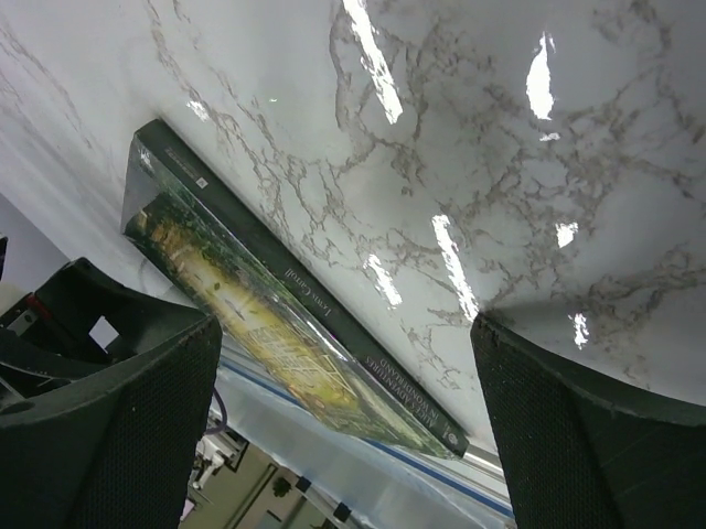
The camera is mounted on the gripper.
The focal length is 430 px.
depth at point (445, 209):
12.1 centimeters
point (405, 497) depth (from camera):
41.8 centimeters
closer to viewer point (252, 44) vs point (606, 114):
point (606, 114)
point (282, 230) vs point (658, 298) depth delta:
8.6 centimeters
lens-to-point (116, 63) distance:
17.0 centimeters
